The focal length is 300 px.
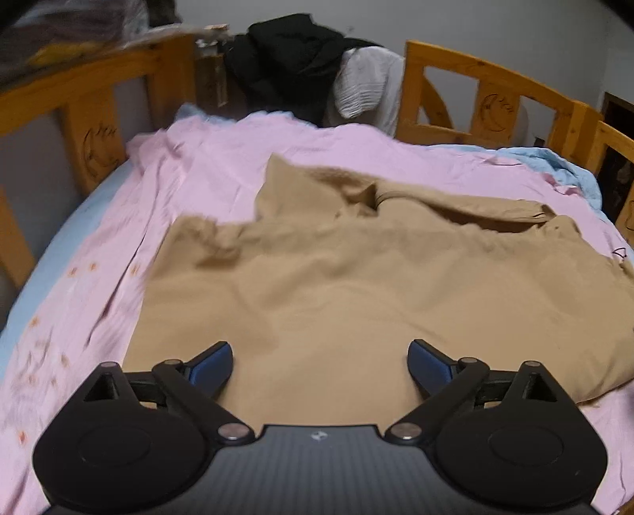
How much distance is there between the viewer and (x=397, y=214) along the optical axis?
0.870 ft

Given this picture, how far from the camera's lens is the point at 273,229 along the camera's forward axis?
0.242 m

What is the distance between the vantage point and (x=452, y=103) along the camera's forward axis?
73.71 inches

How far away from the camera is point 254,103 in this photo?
819 millimetres

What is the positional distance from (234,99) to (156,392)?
103.6cm

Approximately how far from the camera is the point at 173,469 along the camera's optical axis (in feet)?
0.135

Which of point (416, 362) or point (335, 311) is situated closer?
point (416, 362)

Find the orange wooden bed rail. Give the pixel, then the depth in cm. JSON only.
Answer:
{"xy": [491, 82], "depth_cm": 50.5}

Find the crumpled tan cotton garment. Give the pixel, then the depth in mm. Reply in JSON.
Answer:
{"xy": [356, 285], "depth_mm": 210}

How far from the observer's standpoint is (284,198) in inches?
11.87

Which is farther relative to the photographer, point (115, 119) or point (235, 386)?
point (115, 119)

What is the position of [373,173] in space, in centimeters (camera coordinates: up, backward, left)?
(14.8, -42.4, -7.4)

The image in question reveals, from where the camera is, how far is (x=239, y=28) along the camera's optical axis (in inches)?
58.64

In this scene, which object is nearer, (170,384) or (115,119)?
(170,384)

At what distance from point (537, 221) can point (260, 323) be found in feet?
1.157

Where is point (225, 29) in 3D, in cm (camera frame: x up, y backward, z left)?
(60.7, -51.3, 24.8)

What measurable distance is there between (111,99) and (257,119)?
297 mm

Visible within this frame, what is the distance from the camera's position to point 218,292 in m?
0.189

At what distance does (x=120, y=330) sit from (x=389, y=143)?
52.1 centimetres

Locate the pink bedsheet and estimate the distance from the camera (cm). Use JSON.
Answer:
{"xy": [221, 166], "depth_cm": 36.4}
